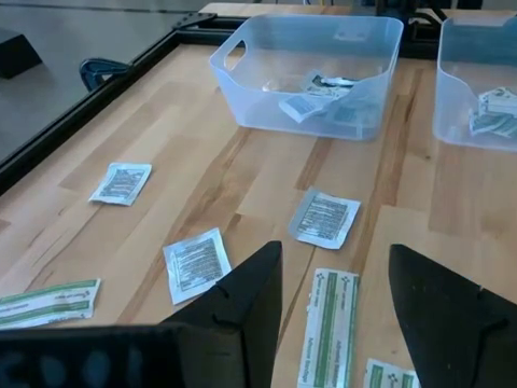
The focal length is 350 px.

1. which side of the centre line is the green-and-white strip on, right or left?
left
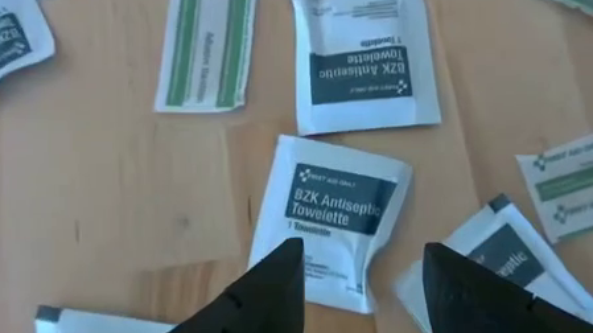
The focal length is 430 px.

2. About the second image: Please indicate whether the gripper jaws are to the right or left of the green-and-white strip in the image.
right
